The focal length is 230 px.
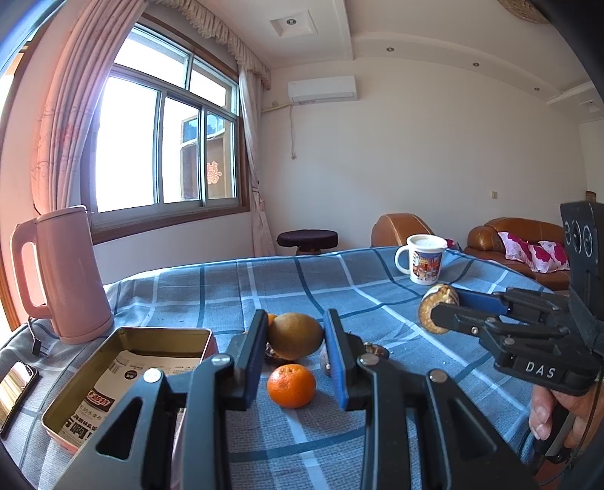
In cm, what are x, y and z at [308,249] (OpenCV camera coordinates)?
(12.9, -7.8, 218.8)

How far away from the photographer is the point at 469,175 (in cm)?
200.9

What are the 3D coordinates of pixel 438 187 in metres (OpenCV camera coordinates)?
(1.616, -0.797, 2.156)

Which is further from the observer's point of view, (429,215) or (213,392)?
(429,215)

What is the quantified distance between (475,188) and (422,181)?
72.5 centimetres

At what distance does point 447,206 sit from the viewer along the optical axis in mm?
2176

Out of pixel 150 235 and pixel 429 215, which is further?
pixel 429 215

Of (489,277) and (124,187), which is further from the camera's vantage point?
(124,187)

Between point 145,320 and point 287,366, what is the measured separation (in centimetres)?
28.6

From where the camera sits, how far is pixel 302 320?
0.112 meters

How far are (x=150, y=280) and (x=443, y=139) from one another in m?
2.919

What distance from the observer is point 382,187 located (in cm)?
233.6

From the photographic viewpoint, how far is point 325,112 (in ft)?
7.459

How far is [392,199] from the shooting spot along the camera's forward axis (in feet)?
7.682

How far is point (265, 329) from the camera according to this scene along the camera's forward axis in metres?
0.108

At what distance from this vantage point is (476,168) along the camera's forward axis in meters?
1.955

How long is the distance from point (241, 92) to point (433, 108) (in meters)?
2.181
